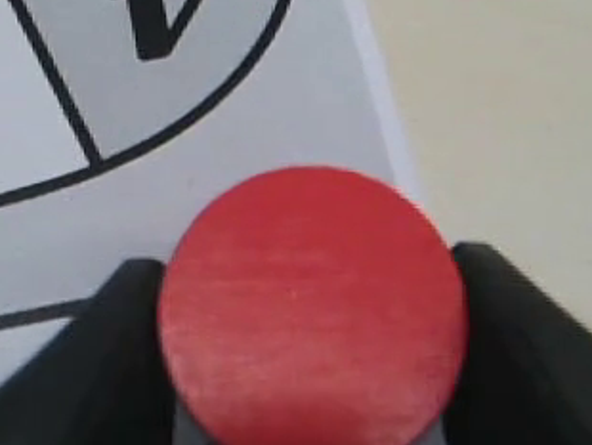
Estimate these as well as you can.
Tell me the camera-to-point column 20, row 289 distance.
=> 15.9 cm
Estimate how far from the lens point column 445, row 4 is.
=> 17.9 cm
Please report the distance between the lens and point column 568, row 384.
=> 8.4 cm
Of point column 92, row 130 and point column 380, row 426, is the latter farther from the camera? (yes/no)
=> No
